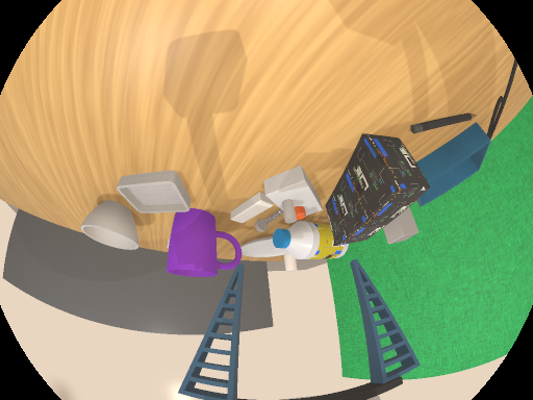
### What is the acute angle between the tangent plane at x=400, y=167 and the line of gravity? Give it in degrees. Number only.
0

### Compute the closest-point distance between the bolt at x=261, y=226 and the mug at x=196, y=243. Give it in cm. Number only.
3.6

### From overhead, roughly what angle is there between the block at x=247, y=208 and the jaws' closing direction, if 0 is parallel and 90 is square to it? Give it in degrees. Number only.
46

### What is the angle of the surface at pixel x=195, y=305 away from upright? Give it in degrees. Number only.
0

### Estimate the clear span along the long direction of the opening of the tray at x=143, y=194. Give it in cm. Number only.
7.1

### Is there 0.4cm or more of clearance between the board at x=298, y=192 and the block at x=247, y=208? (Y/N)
Y

